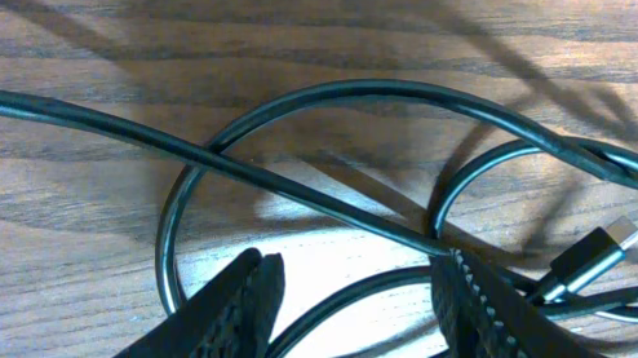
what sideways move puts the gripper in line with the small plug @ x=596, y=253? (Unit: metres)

From here, 0.066 metres right.

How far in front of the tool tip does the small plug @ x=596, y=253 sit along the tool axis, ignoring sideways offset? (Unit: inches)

About 0.7 inches along the axis.

